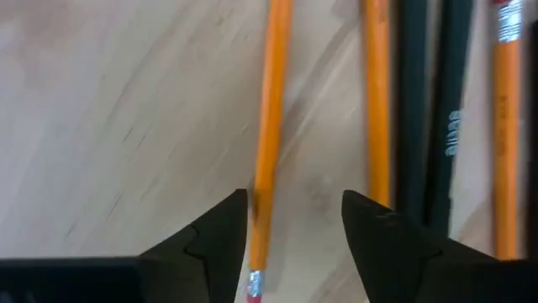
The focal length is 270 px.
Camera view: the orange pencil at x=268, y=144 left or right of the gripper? left
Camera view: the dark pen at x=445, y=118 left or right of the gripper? right
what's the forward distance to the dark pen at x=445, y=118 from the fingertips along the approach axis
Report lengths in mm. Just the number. 9
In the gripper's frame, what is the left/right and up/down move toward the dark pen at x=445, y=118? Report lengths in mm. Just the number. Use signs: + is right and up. (58, 32)
